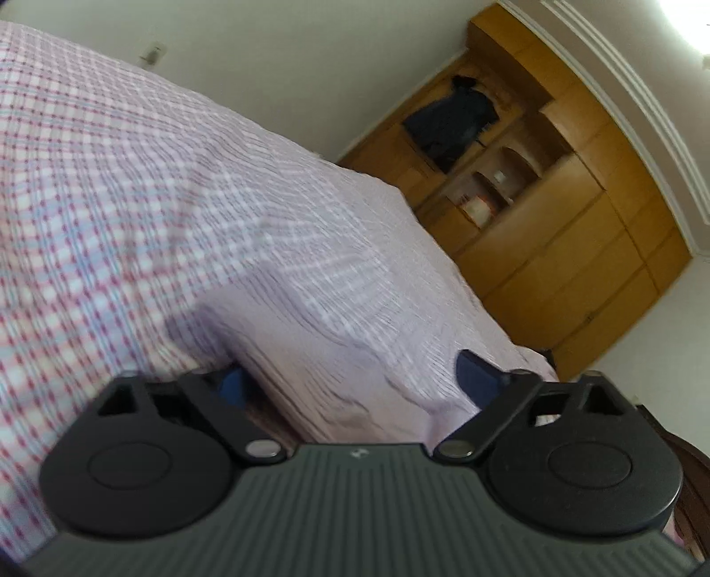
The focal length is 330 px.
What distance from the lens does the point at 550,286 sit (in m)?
2.698

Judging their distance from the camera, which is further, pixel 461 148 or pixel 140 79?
pixel 461 148

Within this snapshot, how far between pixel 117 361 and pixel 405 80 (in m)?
3.521

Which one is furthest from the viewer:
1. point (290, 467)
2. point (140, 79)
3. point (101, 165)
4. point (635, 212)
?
point (635, 212)

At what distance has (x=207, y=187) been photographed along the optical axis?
183 millimetres

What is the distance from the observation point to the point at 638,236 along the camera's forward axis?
94.02 inches

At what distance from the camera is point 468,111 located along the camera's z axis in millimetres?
3023

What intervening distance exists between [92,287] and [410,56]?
320.3 cm

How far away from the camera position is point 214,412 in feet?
0.240

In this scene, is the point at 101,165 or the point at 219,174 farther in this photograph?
the point at 219,174

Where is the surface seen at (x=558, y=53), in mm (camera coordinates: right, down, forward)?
(2000, -2225, 2294)

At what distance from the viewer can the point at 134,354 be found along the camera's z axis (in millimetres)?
97

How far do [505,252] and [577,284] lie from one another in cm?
81.2

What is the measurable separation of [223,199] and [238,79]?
1752 millimetres

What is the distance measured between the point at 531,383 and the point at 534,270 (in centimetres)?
304.0

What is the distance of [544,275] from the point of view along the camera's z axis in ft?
8.844

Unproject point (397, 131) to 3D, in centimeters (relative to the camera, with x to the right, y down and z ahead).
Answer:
(43.0, -159.6, 340.0)

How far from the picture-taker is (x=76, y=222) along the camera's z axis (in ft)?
0.309

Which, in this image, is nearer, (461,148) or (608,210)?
(608,210)

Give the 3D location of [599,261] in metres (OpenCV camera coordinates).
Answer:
(2.284, -0.141, 2.540)

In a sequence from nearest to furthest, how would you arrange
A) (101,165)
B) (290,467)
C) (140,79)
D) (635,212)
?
(290,467), (101,165), (140,79), (635,212)

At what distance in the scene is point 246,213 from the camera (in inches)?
8.16

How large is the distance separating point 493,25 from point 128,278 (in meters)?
3.756
